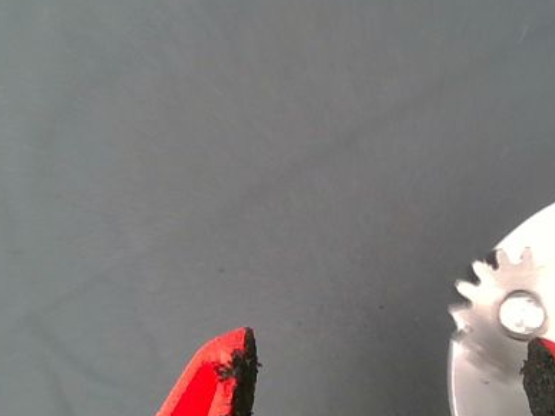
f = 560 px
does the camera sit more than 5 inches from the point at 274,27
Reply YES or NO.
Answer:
YES
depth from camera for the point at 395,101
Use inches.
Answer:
The depth is 8.2 inches.
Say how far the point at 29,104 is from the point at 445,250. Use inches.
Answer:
7.0 inches
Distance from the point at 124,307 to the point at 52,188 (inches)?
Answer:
Roughly 2.3 inches in a straight line.
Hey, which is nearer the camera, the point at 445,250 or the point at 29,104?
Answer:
The point at 445,250 is closer.
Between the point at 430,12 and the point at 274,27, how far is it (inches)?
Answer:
About 2.4 inches apart.
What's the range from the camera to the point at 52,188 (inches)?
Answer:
That's 9.2 inches.
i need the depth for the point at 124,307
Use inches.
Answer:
The point at 124,307 sits about 8.7 inches away.
